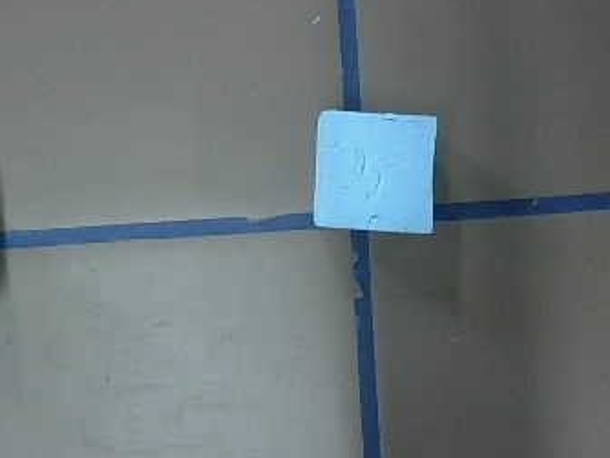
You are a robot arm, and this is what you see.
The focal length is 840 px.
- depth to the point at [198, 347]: 495 mm
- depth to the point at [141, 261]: 492 mm
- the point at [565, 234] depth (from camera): 487 mm
